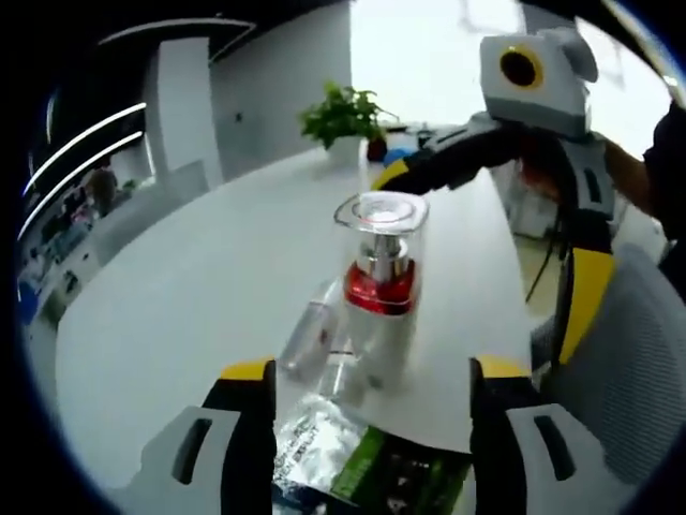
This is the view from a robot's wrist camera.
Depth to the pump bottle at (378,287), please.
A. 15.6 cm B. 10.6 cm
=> B
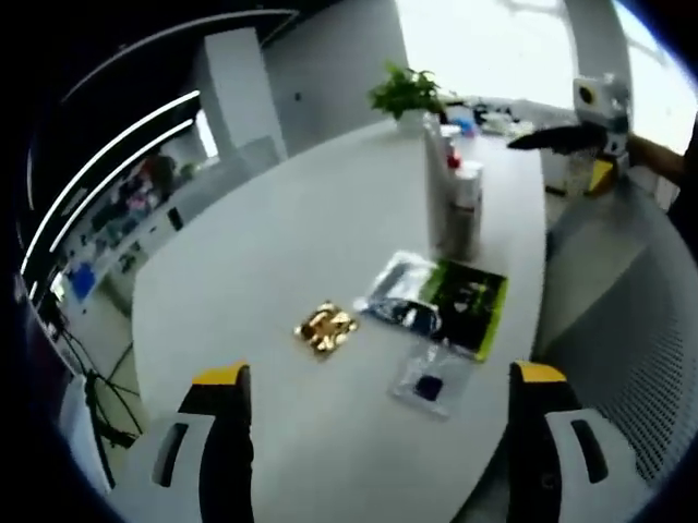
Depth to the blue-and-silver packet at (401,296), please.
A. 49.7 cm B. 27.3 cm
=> B
